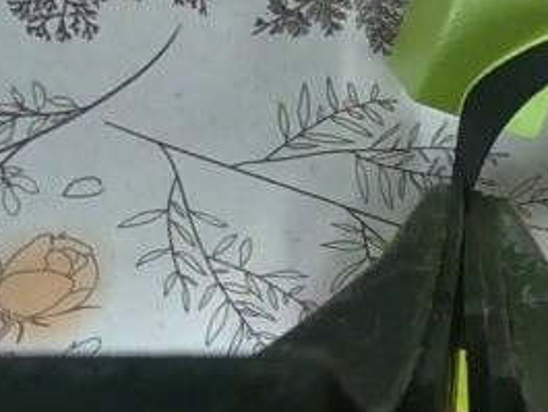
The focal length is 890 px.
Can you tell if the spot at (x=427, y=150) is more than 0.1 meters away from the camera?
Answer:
yes
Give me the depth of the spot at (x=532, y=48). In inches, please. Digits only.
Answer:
5.6
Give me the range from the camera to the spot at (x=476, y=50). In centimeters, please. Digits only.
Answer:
14.5
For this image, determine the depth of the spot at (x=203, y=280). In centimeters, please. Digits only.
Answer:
18.8
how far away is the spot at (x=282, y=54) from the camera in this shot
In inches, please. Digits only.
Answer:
6.7
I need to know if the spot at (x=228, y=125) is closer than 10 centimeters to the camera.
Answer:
no
